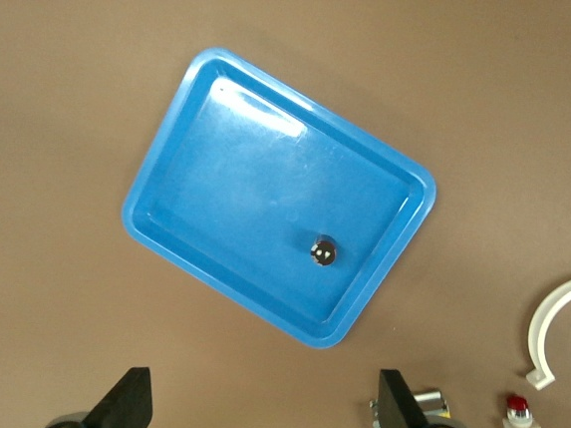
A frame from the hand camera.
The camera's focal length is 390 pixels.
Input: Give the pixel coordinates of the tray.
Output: x=237, y=191
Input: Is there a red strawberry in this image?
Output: no
